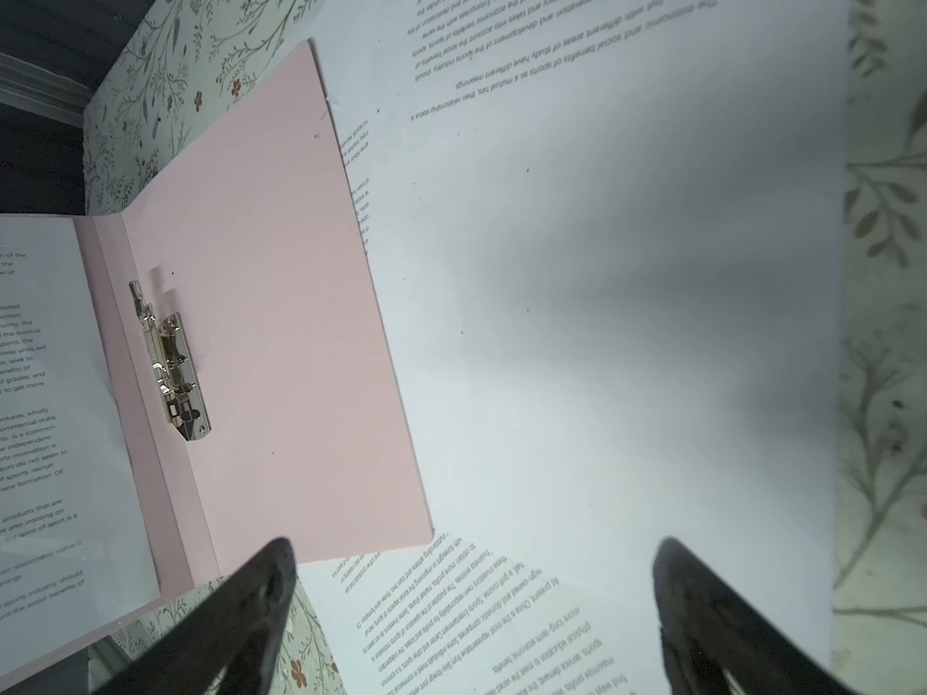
offset fingertips→the pink folder, gripper frame, all three axes left: 18.6 cm / up: 1.0 cm / forward: 25.3 cm
How much further along its pointing direction must the tool tip go to reach the level of the sheet seen at (45,556)? 13.0 cm
Is the silver metal clip beyond where the jaws end up after a 10 cm advance along their pointing direction? yep
How far do the fingertips need to slide left or right to match up with the silver metal clip? left: 27.8 cm
How far sideways must you move the gripper to be aligned with the sheet seen at (45,556)? left: 31.3 cm
